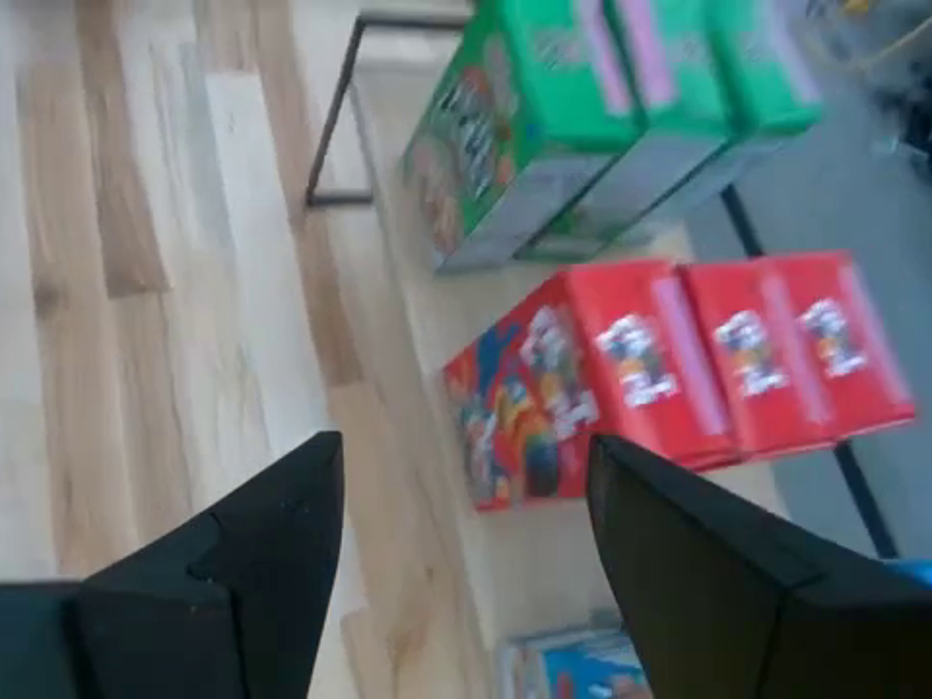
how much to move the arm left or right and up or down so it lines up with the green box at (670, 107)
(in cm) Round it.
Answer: 9 centimetres to the right, then 6 centimetres up
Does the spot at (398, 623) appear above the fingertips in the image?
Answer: no
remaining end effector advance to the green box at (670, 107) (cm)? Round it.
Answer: about 16 centimetres
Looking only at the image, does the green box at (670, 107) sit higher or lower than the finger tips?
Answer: higher
